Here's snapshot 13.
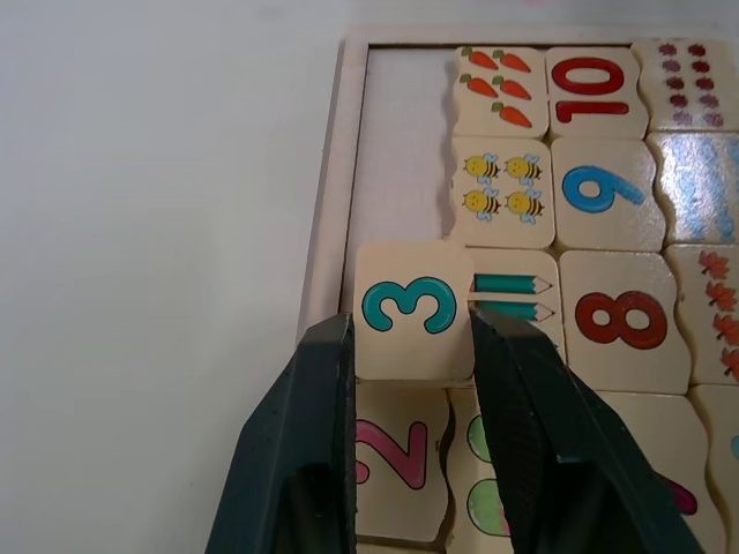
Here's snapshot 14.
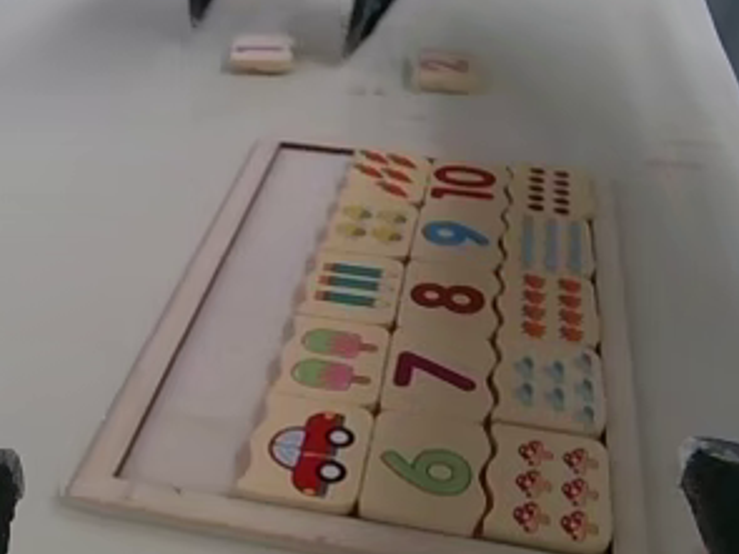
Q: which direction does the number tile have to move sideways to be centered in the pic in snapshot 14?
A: Left.
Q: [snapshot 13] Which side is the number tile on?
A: Right.
